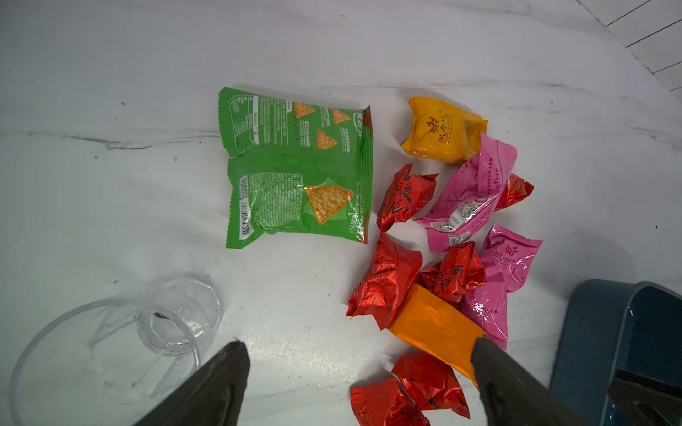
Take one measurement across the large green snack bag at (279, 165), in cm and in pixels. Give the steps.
Physical span ≈ 13.3 cm
Endpoints: (228, 168), (372, 162)
Apparent span = √((372 − 228)² + (168 − 162)²) = 144 px
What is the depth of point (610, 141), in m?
0.376
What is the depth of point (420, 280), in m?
0.272
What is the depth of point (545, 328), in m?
0.339
